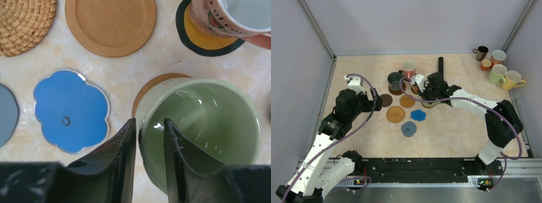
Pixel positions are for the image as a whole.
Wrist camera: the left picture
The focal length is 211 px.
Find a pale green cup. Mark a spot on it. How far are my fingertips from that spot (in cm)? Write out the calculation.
Where the fingertips would meet: at (150, 123), depth ≈ 14.9 cm
Pale green cup: at (222, 122), depth ≈ 18.1 cm
Ahead = object depth - fingertip depth = 18.1 - 14.9 = 3.2 cm
Right of the fingertips ≈ 6.1 cm
Down from the fingertips ≈ 0.4 cm
Straight-line distance = √(ahead² + right² + down²) = √(3.2² + 6.1² + 0.4²) = 6.9 cm
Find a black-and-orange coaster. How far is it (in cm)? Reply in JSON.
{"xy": [202, 39], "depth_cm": 23.1}
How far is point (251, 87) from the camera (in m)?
0.248
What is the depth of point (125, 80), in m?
0.224
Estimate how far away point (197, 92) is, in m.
0.193
